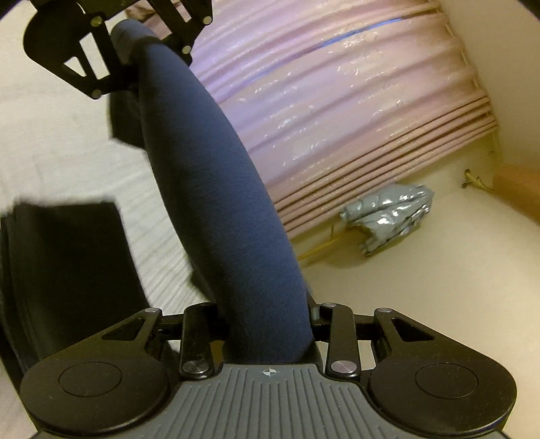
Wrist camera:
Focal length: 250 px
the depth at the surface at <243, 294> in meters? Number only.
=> 0.09
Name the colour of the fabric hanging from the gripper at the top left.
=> Dark navy blue
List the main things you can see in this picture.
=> Dark fabric, black gripper parts, pale surface, shiny silvery bundle
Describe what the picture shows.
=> A piece of dark cloth stretches across the view between black gripper parts, with more dark fabric on a pale surface and a shiny silvery bundle in the background.
